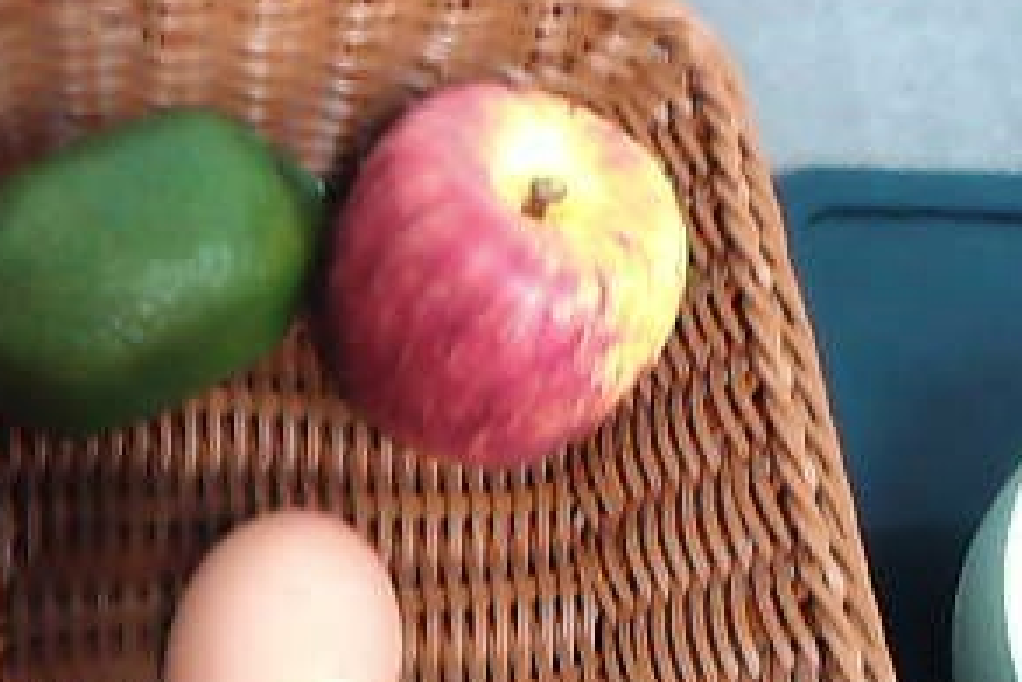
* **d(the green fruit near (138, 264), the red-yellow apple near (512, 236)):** 6.9 cm
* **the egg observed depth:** 28.4 cm
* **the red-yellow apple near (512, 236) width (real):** 6.7 cm
